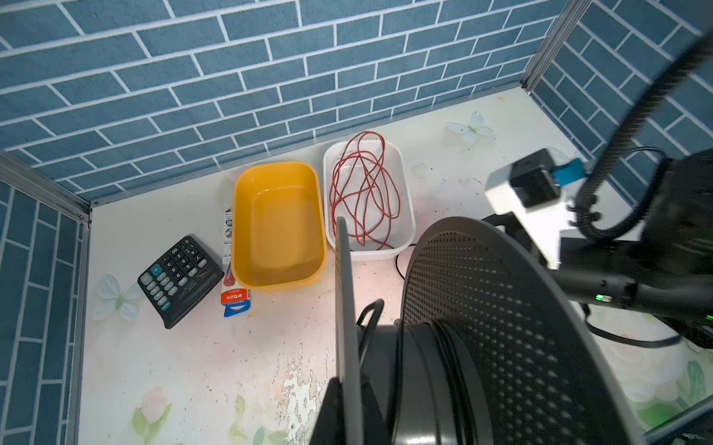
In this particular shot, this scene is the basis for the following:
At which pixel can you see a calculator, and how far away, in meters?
(178, 279), 0.458 meters

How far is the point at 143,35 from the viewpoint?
0.38 metres

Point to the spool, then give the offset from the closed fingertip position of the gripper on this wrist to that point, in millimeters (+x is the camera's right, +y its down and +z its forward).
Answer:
(502, 328), offset (62, -20, 4)

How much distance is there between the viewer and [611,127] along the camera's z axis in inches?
23.34

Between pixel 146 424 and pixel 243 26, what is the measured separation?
616mm

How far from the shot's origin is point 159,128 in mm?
499

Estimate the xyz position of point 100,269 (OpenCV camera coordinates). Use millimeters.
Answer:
(-486, 46, 492)

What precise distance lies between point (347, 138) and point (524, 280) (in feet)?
1.97

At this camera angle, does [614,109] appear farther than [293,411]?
Yes

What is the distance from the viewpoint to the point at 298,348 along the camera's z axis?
43.4 centimetres

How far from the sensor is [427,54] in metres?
0.56

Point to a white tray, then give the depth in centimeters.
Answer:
[409,216], 47.1 centimeters

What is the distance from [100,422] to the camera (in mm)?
393

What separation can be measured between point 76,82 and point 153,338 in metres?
0.41

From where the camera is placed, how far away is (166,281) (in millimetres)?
459

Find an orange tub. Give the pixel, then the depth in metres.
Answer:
[276,165], 0.510 metres

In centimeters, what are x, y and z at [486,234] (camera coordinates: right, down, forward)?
(5.9, -0.3, 10.6)

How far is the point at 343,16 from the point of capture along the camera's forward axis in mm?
446

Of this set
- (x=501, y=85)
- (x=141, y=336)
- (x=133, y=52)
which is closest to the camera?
(x=133, y=52)

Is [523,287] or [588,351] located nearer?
[588,351]

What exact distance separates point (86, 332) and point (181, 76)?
17.96 inches
